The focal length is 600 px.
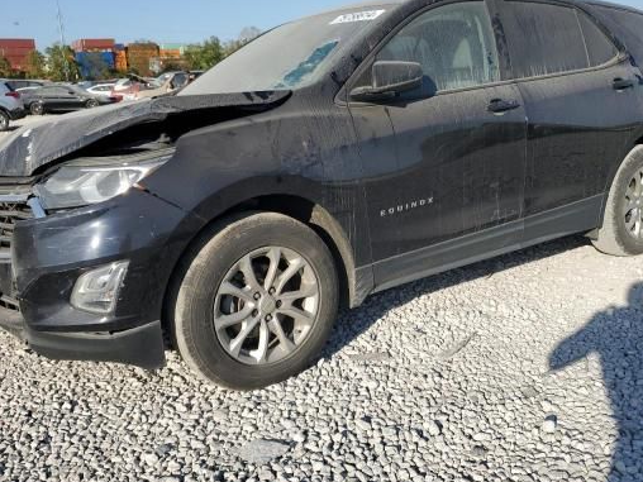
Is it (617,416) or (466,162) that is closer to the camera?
(617,416)

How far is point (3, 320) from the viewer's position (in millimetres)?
2742

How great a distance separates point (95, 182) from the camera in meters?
2.47

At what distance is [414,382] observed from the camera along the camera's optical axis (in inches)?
110

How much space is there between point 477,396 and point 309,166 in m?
1.29

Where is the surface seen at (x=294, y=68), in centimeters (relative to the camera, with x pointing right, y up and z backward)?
(-14, 92, -321)

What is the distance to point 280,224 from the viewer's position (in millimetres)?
2740

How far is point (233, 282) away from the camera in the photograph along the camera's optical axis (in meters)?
2.75

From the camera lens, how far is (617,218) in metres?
4.12

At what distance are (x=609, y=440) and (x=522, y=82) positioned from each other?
2.17m

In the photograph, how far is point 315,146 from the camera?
280 centimetres

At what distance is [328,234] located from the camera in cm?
298

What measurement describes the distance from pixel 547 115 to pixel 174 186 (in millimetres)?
2334

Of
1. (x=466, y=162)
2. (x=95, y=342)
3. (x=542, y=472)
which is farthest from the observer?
(x=466, y=162)

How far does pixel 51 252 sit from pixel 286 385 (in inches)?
47.0

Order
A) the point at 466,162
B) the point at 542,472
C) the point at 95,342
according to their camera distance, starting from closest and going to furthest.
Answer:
the point at 542,472 → the point at 95,342 → the point at 466,162

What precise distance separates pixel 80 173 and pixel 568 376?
7.69ft

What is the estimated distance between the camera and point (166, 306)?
8.65ft

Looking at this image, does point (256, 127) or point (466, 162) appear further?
point (466, 162)

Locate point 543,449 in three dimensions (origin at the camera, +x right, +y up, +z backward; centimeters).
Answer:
(84, -79, -223)

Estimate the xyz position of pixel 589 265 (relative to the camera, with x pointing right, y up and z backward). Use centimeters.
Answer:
(193, -17, -426)

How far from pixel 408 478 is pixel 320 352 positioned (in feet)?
3.38

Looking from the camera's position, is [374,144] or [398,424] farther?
[374,144]
